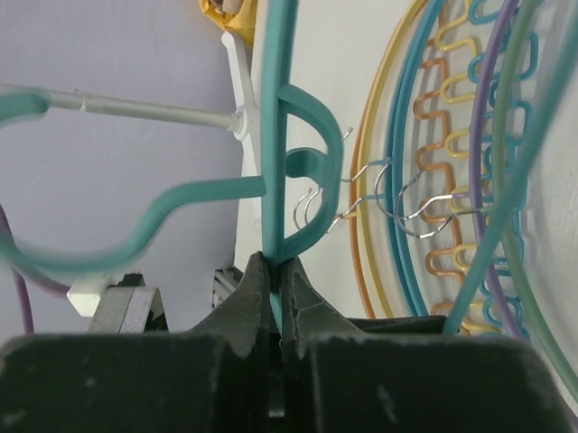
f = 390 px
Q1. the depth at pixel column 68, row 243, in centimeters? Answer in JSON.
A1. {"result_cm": 64.0}

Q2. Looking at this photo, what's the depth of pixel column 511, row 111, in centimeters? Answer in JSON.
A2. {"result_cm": 29.3}

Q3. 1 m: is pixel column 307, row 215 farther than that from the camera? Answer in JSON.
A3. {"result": false}

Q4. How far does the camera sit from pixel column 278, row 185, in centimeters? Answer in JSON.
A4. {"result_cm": 12.8}

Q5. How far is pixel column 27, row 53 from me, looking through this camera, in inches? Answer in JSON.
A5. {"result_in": 22.1}

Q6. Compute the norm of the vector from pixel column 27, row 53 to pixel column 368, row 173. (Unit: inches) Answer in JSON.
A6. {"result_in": 20.7}

